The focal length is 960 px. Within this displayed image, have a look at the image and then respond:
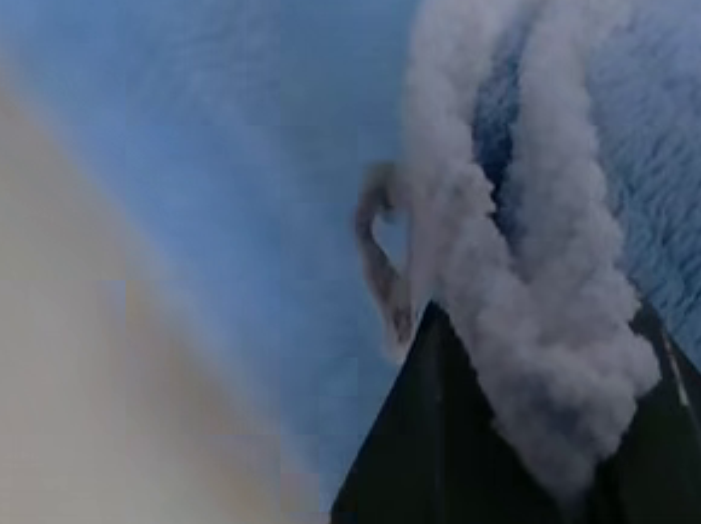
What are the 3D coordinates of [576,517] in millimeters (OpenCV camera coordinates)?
(15, 17, 63)

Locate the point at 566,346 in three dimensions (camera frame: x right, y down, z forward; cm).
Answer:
(1.5, 0.6, 6.6)

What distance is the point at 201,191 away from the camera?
0.133m

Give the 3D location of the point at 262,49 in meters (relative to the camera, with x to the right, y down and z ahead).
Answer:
(-0.012, -0.030, 0.136)

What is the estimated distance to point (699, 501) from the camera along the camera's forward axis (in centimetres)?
6.0

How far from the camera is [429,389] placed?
0.067m

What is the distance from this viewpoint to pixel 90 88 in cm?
13.9

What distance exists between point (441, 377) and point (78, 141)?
91mm

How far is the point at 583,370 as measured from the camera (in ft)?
0.213

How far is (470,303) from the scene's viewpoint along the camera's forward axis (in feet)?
0.228

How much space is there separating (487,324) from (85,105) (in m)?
0.090

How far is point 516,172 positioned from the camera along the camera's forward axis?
7.8 centimetres

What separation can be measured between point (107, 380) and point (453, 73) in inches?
2.72

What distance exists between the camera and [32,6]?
0.461 feet

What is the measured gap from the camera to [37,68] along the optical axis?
5.58 inches

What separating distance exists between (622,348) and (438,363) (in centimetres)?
1.3

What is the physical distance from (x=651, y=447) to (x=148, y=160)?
0.092m
